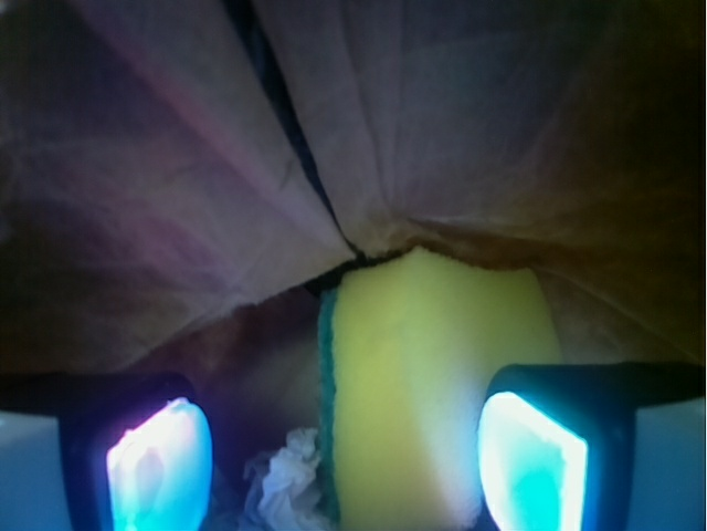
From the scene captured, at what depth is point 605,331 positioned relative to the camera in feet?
0.30

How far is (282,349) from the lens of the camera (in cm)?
11.0

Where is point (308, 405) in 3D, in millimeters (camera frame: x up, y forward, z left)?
(-38, 103, 8)

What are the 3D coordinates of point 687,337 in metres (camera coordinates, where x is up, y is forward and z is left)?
(-0.016, 0.079, -0.085)

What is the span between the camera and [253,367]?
107 millimetres

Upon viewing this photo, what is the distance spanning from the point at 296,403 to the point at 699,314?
0.334 feet

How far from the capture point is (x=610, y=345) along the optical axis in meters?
0.09

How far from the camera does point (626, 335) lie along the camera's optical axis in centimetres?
9.0

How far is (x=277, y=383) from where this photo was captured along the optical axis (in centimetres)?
10.7

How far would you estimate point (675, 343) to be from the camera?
0.08 m

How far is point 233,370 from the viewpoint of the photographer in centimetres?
10.6

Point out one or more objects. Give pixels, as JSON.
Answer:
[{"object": "green sponge", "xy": [432, 388]}, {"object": "bag wall", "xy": [167, 167]}, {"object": "paper wad", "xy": [285, 481]}]
